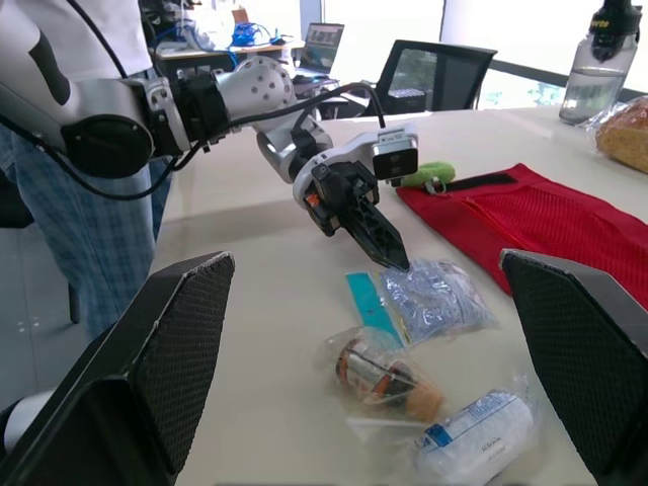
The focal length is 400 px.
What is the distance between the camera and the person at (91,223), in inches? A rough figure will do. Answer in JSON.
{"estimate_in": 27}
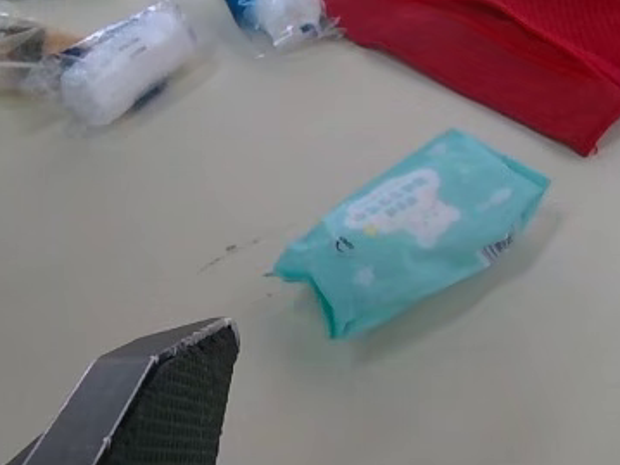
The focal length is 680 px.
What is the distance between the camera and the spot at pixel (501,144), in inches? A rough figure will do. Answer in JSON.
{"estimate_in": 11}
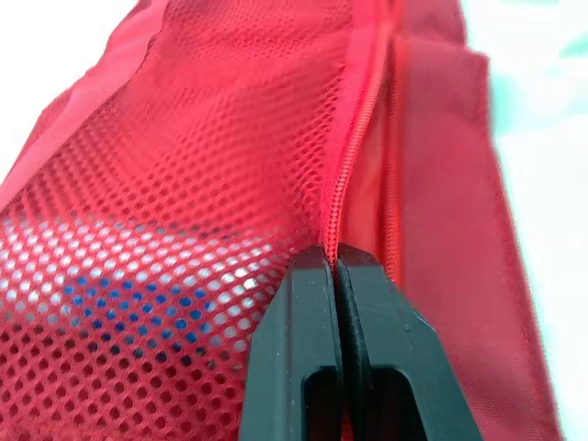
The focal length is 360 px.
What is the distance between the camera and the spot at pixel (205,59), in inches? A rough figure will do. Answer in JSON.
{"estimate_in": 6}
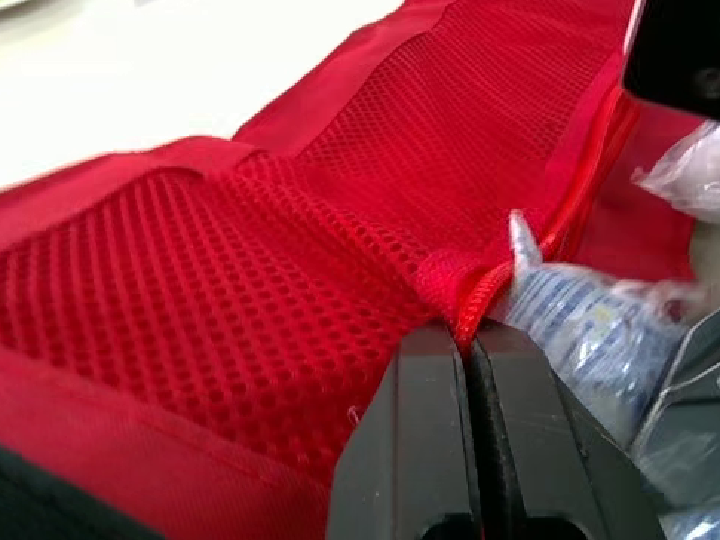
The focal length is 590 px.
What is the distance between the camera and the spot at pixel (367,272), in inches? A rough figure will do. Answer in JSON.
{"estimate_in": 5}
